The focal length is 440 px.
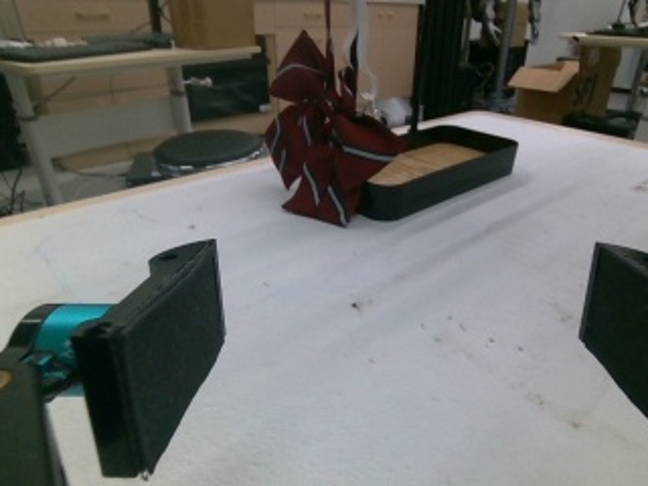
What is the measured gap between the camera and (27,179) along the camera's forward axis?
215.4 centimetres

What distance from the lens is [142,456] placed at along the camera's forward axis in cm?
6.7

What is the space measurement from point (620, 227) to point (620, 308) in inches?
11.81

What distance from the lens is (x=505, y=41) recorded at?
3.223 meters

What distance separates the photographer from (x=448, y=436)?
6.73 inches

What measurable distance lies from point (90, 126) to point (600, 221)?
5.838 ft

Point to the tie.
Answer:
(325, 152)

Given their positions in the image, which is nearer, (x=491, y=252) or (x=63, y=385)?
(x=63, y=385)

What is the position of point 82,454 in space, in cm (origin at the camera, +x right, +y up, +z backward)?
(-9.1, -8.0, -17.2)

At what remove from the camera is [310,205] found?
348 mm

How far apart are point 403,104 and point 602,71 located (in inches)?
40.34

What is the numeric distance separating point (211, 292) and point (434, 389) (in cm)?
13.4

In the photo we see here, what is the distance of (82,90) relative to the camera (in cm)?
212.8

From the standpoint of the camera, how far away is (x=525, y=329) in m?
0.225

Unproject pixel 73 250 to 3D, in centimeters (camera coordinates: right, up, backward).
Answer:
(-16.9, -0.5, -31.1)

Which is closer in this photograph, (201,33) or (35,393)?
(35,393)

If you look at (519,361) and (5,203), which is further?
(5,203)

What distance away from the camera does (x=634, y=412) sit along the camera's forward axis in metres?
0.176
